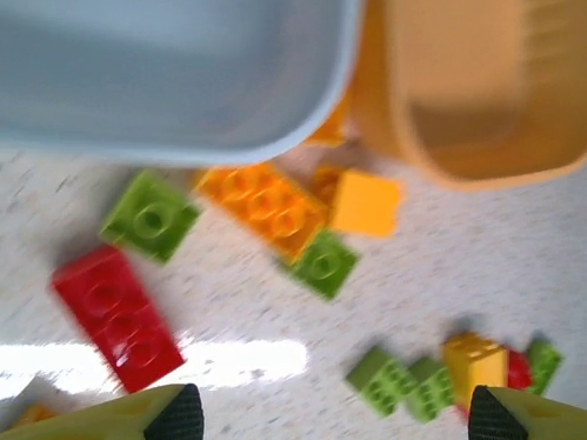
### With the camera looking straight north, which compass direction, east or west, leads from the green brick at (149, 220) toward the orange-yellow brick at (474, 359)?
East

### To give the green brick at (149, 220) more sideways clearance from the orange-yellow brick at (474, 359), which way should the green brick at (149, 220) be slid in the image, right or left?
Left

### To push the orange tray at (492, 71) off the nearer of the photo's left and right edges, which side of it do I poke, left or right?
Left

